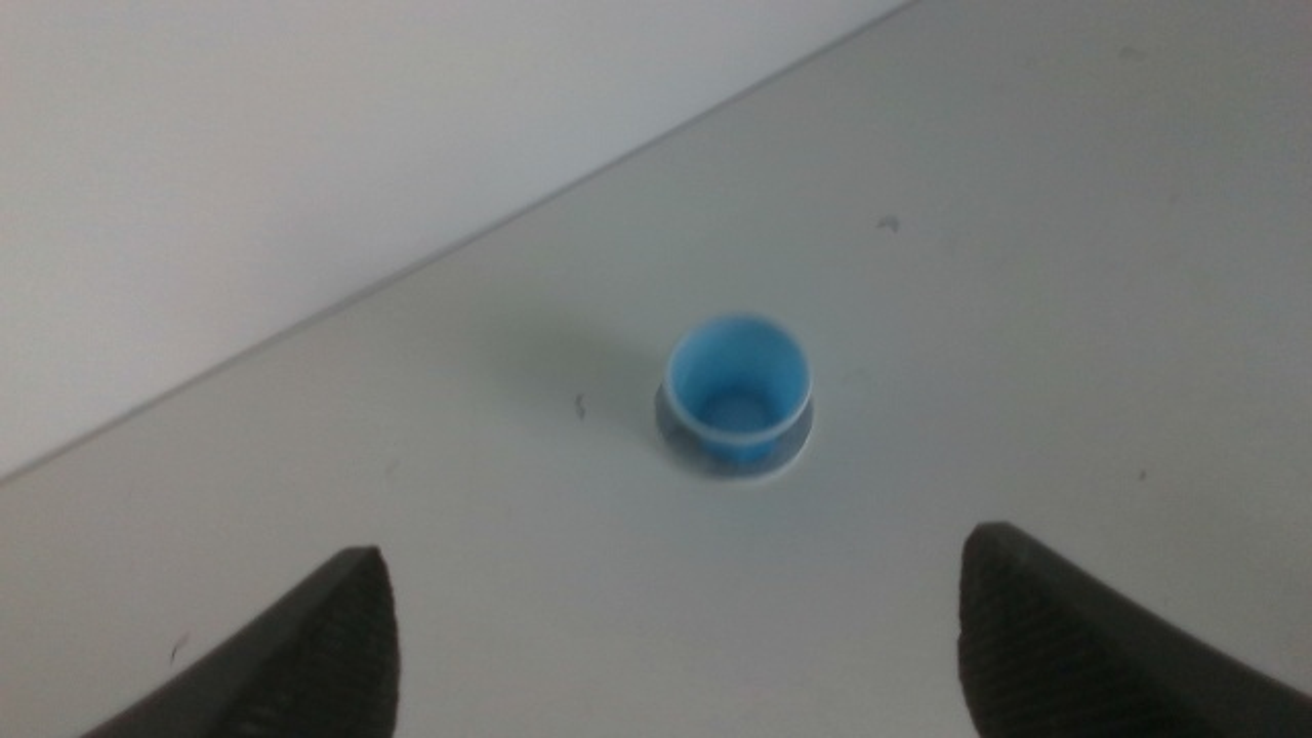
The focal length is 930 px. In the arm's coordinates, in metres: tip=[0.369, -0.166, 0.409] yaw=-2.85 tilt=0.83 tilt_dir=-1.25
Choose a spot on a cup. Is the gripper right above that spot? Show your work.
Cup: at (736, 390)
Where the gripper would land: below the picture
Offset right in the picture ≈ 0.027 m
Offset up in the picture ≈ 0.202 m
Picture right, in the arm's axes = (cos(yaw), sin(yaw)) = (cos(-2.85), sin(-2.85)) = (-0.958, -0.287)
Picture up, in the arm's axes = (-sin(yaw), cos(yaw)) = (0.287, -0.958)
Move = offset right · picture right + offset up · picture up = 0.027 · (-0.958, -0.287) + 0.202 · (0.287, -0.958) = (0.032, -0.201) m
New position = tip + move = (0.369, -0.166) + (0.032, -0.201) = (0.401, -0.367) m
Length of the move = √(0.032² + (-0.201)²) = 0.204 m
Lined up (within 0.02 m)? 0.204 ≥ 0.02, so no
